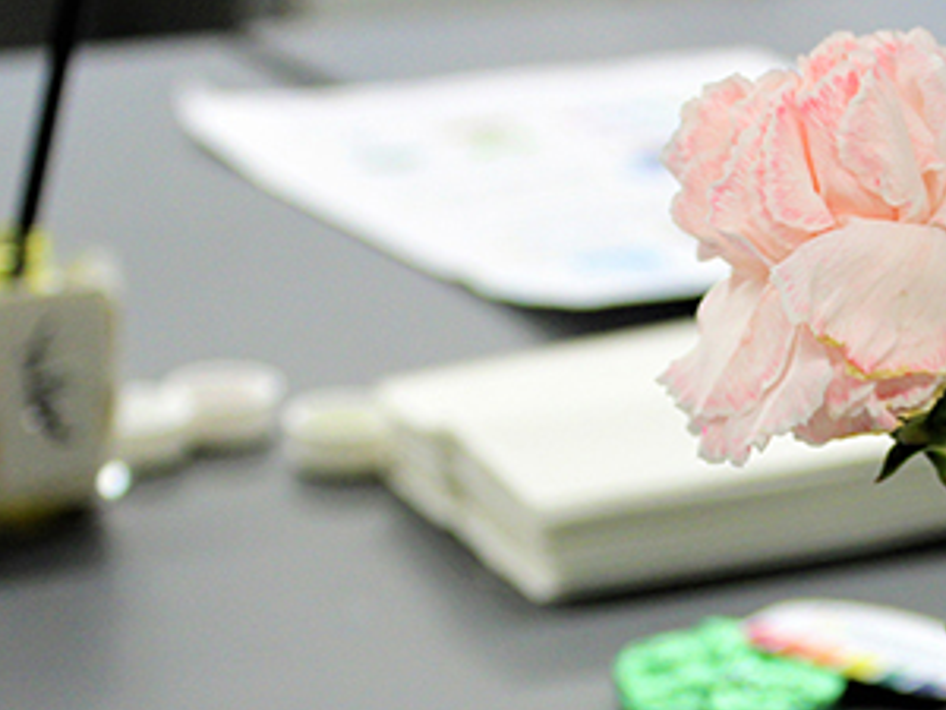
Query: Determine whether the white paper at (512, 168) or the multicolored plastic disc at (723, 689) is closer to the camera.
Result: multicolored plastic disc
